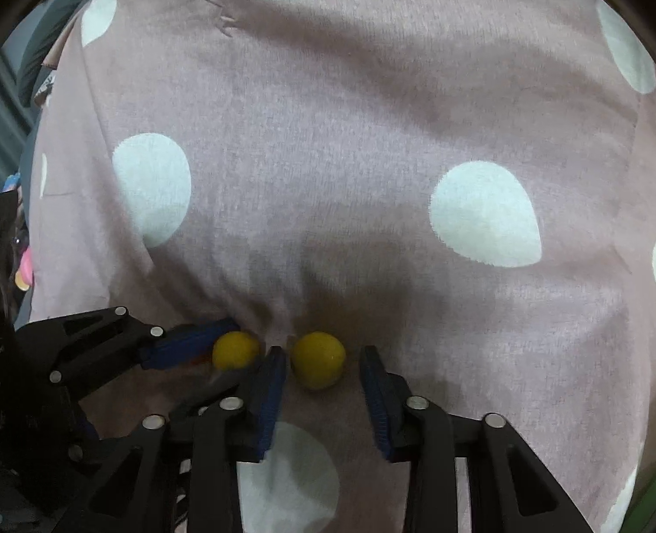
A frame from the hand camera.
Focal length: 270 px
farther of the point at x=536, y=197 and the point at x=144, y=270 - the point at x=144, y=270
the point at x=465, y=142 camera depth - 0.120m
3D distance between the point at x=144, y=270 and the point at x=536, y=197 - 0.247m
the point at x=253, y=107-the point at x=394, y=445 closer to camera - the point at x=394, y=445
the point at x=113, y=408 depth value - 0.108m
depth at the point at x=519, y=208 - 0.118m
